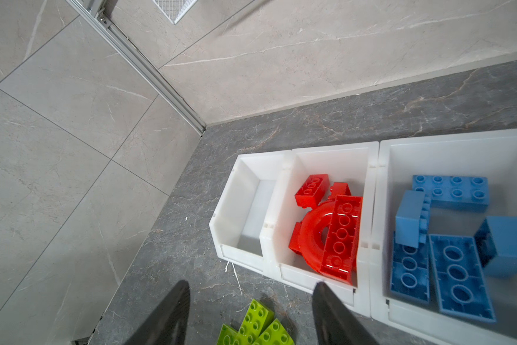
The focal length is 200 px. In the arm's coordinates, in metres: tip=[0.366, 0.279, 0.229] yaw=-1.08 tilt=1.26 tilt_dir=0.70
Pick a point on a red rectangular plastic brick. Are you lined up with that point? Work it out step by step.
Red rectangular plastic brick: at (341, 244)
Going straight down, the gripper lands at: (347, 333)
Error right in the picture ~ 0.027 m (measured in the arm's xy plane; from this camera angle, the point appears left of the landing spot)
Error up in the picture ~ 0.074 m
Picture right, in the arm's axes = (cos(yaw), sin(yaw)) = (cos(-1.08), sin(-1.08)) = (0.471, -0.882)
Picture up, in the arm's axes = (-sin(yaw), cos(yaw)) = (0.882, 0.471)
Move = error right * picture right + error up * picture up = 0.027 * (0.471, -0.882) + 0.074 * (0.882, 0.471) = (0.078, 0.011) m
New position = tip + move = (0.366, 0.279) + (0.078, 0.011) = (0.444, 0.290) m
Length of the move = sqrt(0.078**2 + 0.011**2) = 0.079 m
Lined up (within 0.02 m)? 0.079 >= 0.02, so no
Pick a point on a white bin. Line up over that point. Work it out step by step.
White bin: at (482, 160)
Going straight down, the gripper lands at: (347, 333)
Error right in the picture ~ 0.182 m
Error up in the picture ~ 0.119 m
Picture right, in the arm's axes = (cos(yaw), sin(yaw)) = (cos(-1.08), sin(-1.08)) = (0.471, -0.882)
Picture up, in the arm's axes = (-sin(yaw), cos(yaw)) = (0.882, 0.471)
Move = error right * picture right + error up * picture up = 0.182 * (0.471, -0.882) + 0.119 * (0.882, 0.471) = (0.191, -0.104) m
New position = tip + move = (0.366, 0.279) + (0.191, -0.104) = (0.557, 0.175) m
Length of the move = sqrt(0.191**2 + (-0.104)**2) = 0.217 m
Lined up before moving (within 0.02 m)? 0.217 >= 0.02, so no
